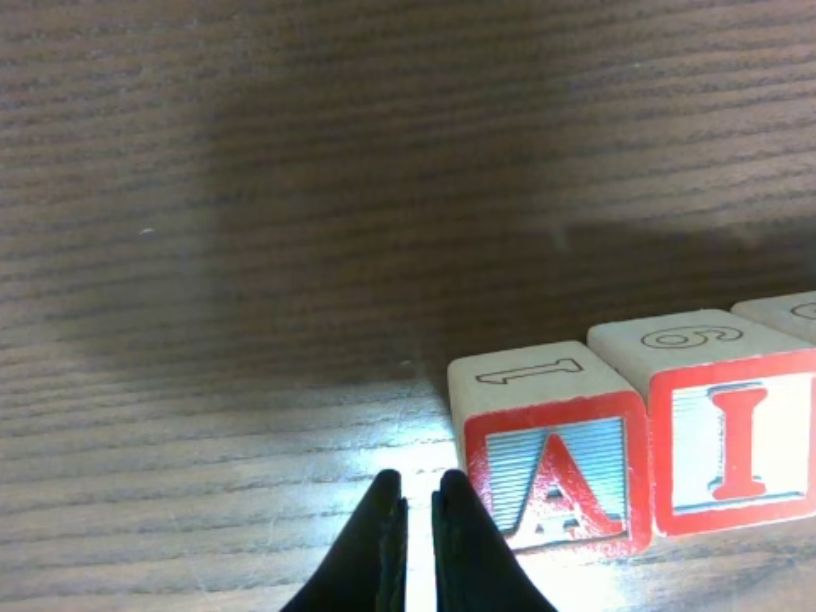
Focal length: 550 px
Quick check: width of the block at (549, 413)?
[1] 60 millimetres [2] 30 millimetres
2
How far back from the lens is the block at (549, 413)?
[1] 52 millimetres [2] 253 millimetres [3] 149 millimetres [4] 88 millimetres
4
